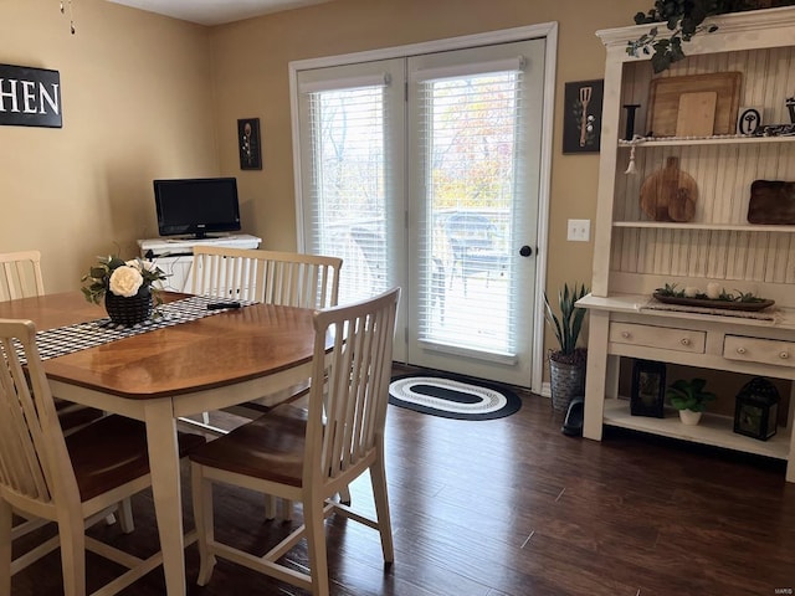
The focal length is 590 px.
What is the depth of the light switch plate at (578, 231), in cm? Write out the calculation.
Edges: (567, 230), (590, 230)
True span ~ 13.2 cm
Apparent span = 590 - 567 = 23 px
Distance from the camera = focal length * true span / apparent span = 590 * 13.2 / 23 = 338.6 cm
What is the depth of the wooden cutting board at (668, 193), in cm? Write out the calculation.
Edges: (669, 156), (668, 222)
True span ~ 32.8 cm
Apparent span = sqrt((669 - 668)**2 + (222 - 156)**2) = 66 px
Distance from the camera = focal length * true span / apparent span = 590 * 32.8 / 66 = 293.2 cm
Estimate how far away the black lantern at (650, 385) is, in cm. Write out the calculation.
Edges: (649, 360), (646, 417)
True span ~ 28.6 cm
Apparent span = sqrt((649 - 646)**2 + (417 - 360)**2) = 57 px
Distance from the camera = focal length * true span / apparent span = 590 * 28.6 / 57 = 296.0 cm
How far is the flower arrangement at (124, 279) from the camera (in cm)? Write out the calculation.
Edges: (81, 279), (166, 278)
True span ~ 30.5 cm
Apparent span = sqrt((166 - 81)**2 + (279 - 278)**2) = 85 px
Distance from the camera = focal length * true span / apparent span = 590 * 30.5 / 85 = 211.7 cm
